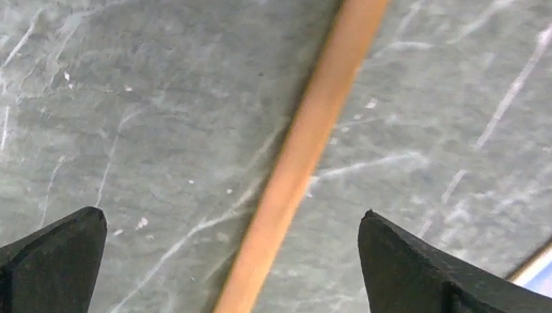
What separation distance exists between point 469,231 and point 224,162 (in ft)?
0.699

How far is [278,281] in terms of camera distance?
293 mm

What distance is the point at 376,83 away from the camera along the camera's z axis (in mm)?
266

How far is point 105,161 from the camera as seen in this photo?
216mm

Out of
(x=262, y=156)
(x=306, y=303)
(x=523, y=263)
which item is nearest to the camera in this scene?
(x=262, y=156)

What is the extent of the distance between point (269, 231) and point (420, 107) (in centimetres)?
11.9

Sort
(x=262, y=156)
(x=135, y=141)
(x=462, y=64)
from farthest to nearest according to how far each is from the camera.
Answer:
(x=462, y=64) > (x=262, y=156) > (x=135, y=141)

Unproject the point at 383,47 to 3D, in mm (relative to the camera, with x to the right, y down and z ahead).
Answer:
(59, -60, 259)

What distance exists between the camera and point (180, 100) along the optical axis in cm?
22.1

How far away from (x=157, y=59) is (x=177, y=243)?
0.332 ft

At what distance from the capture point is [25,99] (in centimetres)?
19.1

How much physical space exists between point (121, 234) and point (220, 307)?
0.083 m

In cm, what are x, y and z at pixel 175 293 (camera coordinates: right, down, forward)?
(-5.9, 7.9, 26.3)

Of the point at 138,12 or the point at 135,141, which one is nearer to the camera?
the point at 138,12

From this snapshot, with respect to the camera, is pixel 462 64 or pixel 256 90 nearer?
pixel 256 90

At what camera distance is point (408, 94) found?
27.9 cm

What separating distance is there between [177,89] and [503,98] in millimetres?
221

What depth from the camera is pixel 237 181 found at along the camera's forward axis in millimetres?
251

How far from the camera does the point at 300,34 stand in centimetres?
23.5

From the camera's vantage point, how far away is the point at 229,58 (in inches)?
8.78

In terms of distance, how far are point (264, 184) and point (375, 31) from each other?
0.103 meters

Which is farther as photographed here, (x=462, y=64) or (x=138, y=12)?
(x=462, y=64)

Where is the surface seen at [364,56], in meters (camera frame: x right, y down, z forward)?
(0.048, -0.055, 0.256)
